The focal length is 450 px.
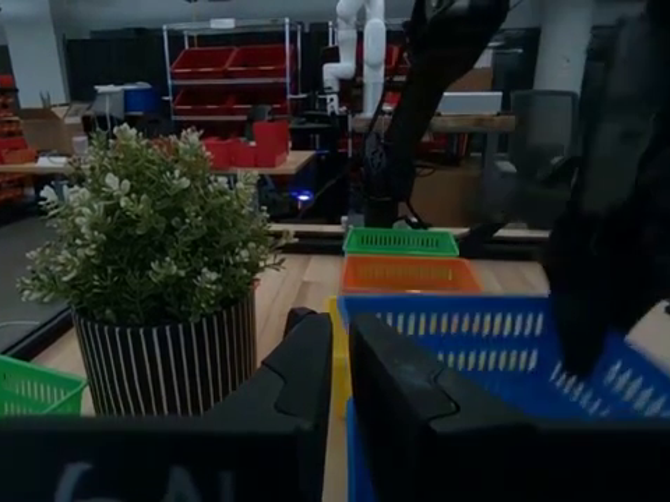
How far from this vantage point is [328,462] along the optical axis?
32.9 cm

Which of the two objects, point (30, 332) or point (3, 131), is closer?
point (30, 332)

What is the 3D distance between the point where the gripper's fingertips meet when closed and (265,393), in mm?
47

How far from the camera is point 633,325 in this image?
272 millimetres

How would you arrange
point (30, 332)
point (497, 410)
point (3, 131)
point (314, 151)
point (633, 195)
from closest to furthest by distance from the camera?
point (497, 410)
point (633, 195)
point (30, 332)
point (314, 151)
point (3, 131)

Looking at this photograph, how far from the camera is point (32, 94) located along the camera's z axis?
11.014 ft

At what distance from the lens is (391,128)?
0.611 metres

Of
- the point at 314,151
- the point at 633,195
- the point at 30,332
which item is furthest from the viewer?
the point at 314,151

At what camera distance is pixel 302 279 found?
2.210ft

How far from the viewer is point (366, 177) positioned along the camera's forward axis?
704 mm

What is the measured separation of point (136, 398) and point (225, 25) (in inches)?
135.20

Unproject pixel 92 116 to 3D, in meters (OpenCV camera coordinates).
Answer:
(-1.259, -0.699, 2.263)

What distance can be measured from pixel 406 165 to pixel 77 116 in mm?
2195

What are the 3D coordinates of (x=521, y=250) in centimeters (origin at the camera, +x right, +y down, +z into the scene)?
(30.6, -0.1, 76.6)

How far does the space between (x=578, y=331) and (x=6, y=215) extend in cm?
408.1

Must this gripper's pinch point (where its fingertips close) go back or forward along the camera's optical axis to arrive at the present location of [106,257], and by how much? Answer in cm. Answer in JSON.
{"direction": "forward", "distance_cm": 15.7}

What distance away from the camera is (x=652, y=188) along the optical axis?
249mm

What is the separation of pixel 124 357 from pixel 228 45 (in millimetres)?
3371

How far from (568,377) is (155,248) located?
0.270 metres

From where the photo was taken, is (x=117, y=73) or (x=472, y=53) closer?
(x=472, y=53)

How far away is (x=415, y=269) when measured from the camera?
58.3cm

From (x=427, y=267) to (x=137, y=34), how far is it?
3541mm

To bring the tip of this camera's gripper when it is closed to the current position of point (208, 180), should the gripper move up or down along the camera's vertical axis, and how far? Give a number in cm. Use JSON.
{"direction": "up", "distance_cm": 6.5}

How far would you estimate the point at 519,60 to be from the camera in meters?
3.184

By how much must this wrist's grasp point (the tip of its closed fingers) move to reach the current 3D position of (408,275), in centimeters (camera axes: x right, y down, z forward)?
(8.9, 1.1, 47.5)

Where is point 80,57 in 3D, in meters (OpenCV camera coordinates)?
(-1.954, -1.482, 3.330)

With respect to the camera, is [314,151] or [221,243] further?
[314,151]
